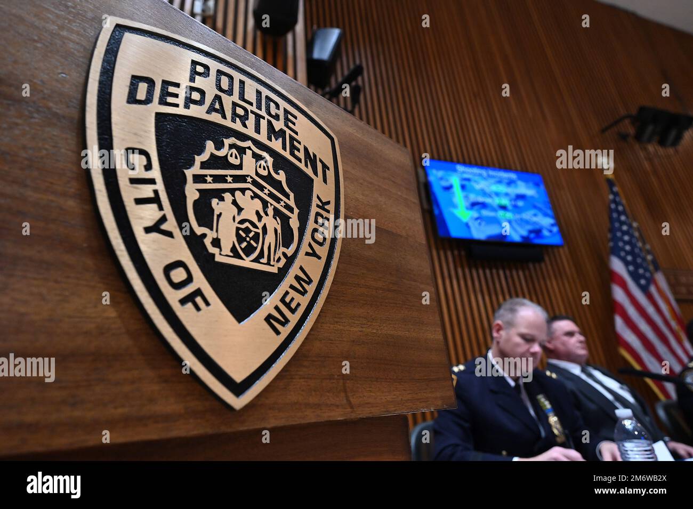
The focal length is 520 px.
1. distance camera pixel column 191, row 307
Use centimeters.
Approximately 64.7 centimeters.
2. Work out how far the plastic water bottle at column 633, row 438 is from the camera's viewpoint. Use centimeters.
The camera is 165.9 centimeters from the plastic water bottle at column 633, row 438.
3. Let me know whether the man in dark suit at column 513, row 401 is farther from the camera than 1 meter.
Yes.
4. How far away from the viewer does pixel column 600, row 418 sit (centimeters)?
Depth: 237.5 centimeters.
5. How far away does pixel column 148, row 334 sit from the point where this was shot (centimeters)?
Looks like 62.7 centimeters.
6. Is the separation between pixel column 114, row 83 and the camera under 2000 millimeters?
Yes.
